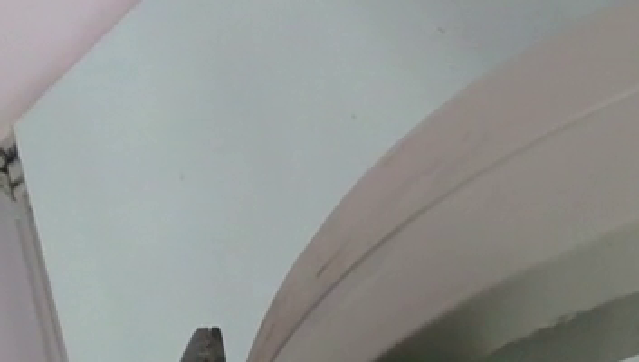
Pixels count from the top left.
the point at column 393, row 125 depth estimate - 50 cm
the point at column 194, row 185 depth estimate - 58 cm
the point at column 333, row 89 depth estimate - 53 cm
